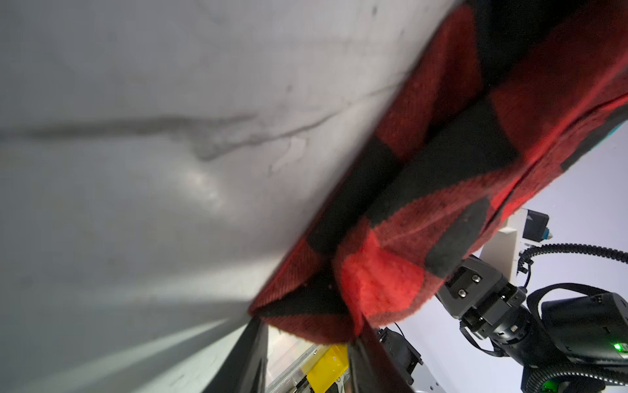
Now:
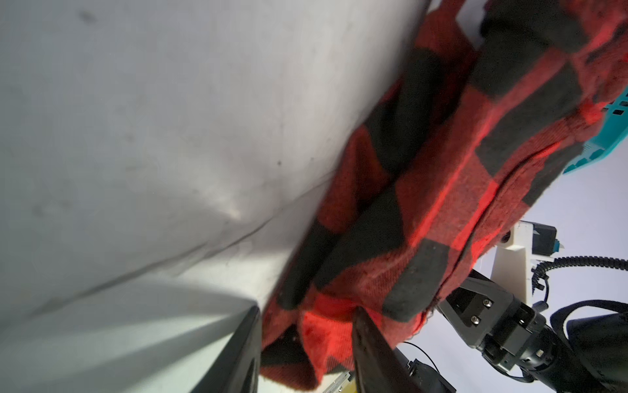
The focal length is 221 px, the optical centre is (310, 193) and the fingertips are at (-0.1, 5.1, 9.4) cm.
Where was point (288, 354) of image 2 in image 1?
[315, 307]
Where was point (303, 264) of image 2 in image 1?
[352, 194]
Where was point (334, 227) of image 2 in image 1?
[399, 149]
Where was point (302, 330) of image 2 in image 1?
[341, 275]
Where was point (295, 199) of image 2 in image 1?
[365, 95]
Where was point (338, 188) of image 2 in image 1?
[416, 93]
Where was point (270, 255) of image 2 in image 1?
[317, 174]
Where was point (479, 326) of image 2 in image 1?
[465, 299]
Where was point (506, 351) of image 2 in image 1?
[484, 321]
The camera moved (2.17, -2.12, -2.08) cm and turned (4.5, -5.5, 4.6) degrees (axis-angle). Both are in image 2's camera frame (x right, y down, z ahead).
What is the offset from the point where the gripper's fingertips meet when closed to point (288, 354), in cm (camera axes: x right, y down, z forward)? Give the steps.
Same point in image 1: (315, 307)
Lens distortion: small
Without the rotation = (315, 307) rotated by (-4.5, 5.5, -4.6) degrees = (347, 329)
Shift in x = 347 - 288 = 59 px
Pixels from centre = 347 - 310 = 37 px
Depth = (focal length * move right - pixels from centre * move ahead) / shift = (221 * 2.17 - 37 * (-2.08)) / 59 = (479.57 - (-76.96)) / 59 = 556.53 / 59 = 9.4 cm
Right of the camera: about -0.9 cm
Down from the camera: about 6.4 cm
From the fingertips = (right, down, depth) - fingertips = (-0.9, 6.4, 9.4) - (-0.1, 5.1, 9.4) = (-0.8, 1.3, 0.0) cm
Would closing now pinch that exact spot? maybe
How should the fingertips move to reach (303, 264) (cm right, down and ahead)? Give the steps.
Same point in image 1: (352, 194)
Lens distortion: small
Without the rotation = (352, 194) rotated by (-4.5, 5.5, -4.6) degrees = (375, 207)
Shift in x = 375 - 303 = 72 px
Pixels from centre = 375 - 310 = 65 px
Depth = (focal length * move right - pixels from centre * move ahead) / shift = (221 * 2.17 - 65 * (-2.08)) / 72 = (479.57 - (-135.2)) / 72 = 614.77 / 72 = 8.5 cm
Right of the camera: about -0.3 cm
Down from the camera: about 2.5 cm
From the fingertips = (right, down, depth) - fingertips = (-0.3, 2.5, 8.5) - (-0.1, 5.1, 9.4) = (-0.2, -2.6, -0.9) cm
Would closing now pinch that exact spot? no
